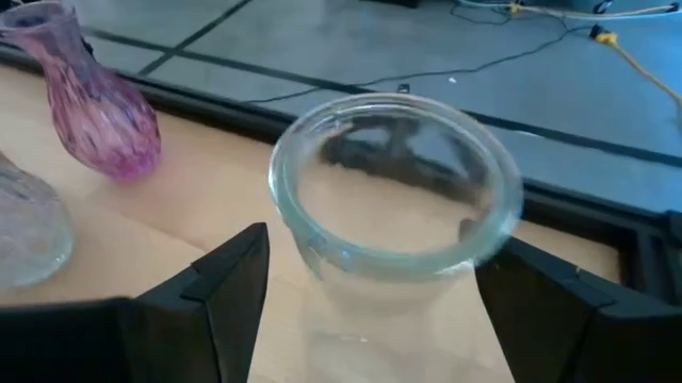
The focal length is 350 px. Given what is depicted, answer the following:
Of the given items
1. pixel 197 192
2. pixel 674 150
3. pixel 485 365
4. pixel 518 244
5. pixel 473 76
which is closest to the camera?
pixel 518 244

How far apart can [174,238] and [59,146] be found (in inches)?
5.97

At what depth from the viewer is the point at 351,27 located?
2283 millimetres

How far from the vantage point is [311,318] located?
0.185 meters

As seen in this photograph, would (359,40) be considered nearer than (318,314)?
No

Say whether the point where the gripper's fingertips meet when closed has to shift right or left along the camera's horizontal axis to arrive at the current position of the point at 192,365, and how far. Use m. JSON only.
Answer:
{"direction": "left", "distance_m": 0.035}

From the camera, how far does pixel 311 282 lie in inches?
7.80

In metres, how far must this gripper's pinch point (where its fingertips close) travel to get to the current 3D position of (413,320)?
0.095

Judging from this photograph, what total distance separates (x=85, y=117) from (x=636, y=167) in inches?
75.21

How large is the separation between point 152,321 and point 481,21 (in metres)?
2.791

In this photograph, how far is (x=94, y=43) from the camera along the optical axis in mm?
2137

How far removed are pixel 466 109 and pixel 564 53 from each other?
91.8cm

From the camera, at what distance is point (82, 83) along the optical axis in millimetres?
205

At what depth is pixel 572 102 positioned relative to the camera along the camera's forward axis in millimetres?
1777

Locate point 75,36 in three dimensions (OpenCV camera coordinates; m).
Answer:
(-0.150, -0.087, 0.194)

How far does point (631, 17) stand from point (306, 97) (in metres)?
2.422

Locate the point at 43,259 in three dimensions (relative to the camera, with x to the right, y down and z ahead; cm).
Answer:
(-16.9, 4.0, 19.5)

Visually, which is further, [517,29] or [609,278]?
[517,29]

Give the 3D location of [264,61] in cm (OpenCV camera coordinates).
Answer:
(-42.9, -74.1, 198.4)

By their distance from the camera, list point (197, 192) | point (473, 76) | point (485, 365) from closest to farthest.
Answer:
point (485, 365) < point (197, 192) < point (473, 76)

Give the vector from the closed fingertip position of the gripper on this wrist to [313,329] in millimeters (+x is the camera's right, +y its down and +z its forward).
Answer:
(-24, 55, 72)

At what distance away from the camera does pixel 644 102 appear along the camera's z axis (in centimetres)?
176.6

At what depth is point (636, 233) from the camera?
20.1cm

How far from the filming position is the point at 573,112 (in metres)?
1.726

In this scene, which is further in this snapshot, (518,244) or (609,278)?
(609,278)

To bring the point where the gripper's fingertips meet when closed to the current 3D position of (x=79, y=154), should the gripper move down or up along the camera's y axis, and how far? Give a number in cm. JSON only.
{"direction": "up", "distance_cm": 4.1}

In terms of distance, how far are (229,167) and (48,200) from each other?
108mm
